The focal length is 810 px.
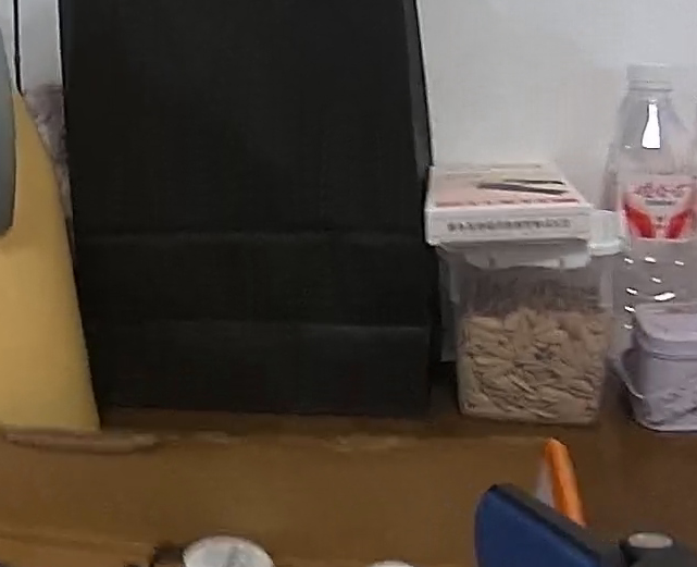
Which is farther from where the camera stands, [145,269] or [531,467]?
[145,269]

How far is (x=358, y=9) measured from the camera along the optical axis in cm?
48.4

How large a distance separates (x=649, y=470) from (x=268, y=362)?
0.266 m

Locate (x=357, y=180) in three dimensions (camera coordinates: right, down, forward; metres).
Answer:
(0.006, -0.066, 0.515)

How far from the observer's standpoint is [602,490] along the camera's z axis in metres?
0.437

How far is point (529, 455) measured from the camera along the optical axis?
1.140 ft

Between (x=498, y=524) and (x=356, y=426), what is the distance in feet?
1.376

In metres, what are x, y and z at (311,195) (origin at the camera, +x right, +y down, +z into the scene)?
(-0.024, -0.057, 0.527)

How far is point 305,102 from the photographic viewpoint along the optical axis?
0.512 m

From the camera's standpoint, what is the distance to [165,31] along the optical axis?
0.527 metres

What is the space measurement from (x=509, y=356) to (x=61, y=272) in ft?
0.950

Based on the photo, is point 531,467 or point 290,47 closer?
point 531,467

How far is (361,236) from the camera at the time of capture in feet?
1.719

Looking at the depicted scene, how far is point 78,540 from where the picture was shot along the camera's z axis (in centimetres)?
39.1

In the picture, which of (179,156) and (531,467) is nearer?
(531,467)

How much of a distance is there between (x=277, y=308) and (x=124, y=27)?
22.4 cm

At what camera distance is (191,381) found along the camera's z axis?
0.576 metres

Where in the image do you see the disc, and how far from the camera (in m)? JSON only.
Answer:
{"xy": [229, 564], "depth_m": 0.352}
